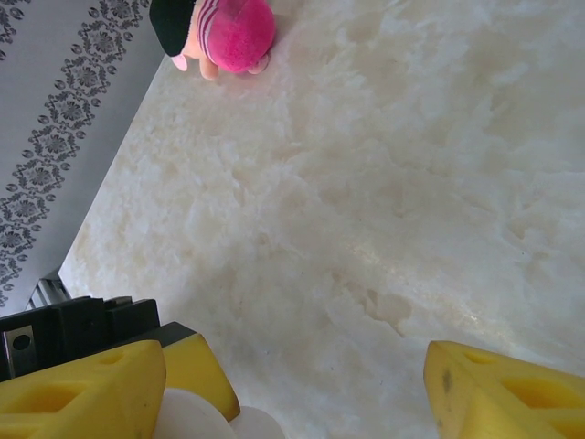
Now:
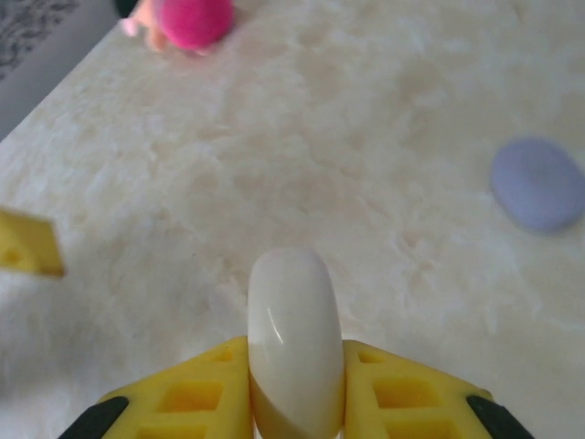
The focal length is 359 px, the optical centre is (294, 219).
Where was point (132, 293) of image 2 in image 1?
[254, 314]
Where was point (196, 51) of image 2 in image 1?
[249, 71]
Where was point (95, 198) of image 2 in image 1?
[195, 231]
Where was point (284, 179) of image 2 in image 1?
[371, 187]
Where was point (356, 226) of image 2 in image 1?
[457, 224]
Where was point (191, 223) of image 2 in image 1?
[291, 243]
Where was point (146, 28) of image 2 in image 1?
[195, 60]
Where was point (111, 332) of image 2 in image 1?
[246, 350]
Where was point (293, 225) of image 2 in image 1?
[392, 231]
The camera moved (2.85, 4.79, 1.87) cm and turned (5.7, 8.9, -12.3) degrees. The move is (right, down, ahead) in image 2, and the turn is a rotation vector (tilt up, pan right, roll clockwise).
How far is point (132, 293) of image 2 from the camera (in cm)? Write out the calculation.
In image 1: (254, 314)
Lens distortion: small
Without the rotation = (254, 314) rotated by (-5.7, -8.9, 12.3) degrees = (169, 339)
Parallax in y = 339 − 293 = 46 px
Pixels from centre = 339 − 219 = 120 px
Depth = (focal length × move down − pixels from centre × move ahead) / parallax = (359 × 4.79 − 120 × 1.87) / 46 = (1719.61 − 224.4) / 46 = 1495.21 / 46 = 32.5 cm
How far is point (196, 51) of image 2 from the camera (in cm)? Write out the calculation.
In image 1: (249, 71)
Lens distortion: small
Without the rotation = (249, 71) rotated by (-5.7, -8.9, 12.3) degrees = (223, 96)
Parallax in y = 96 − 51 = 45 px
Pixels from centre = 96 − 219 = -123 px
Depth = (focal length × move down − pixels from centre × move ahead) / parallax = (359 × 4.79 − (-123) × 1.87) / 45 = (1719.61 − (-230.01)) / 45 = 1949.62 / 45 = 43.3 cm
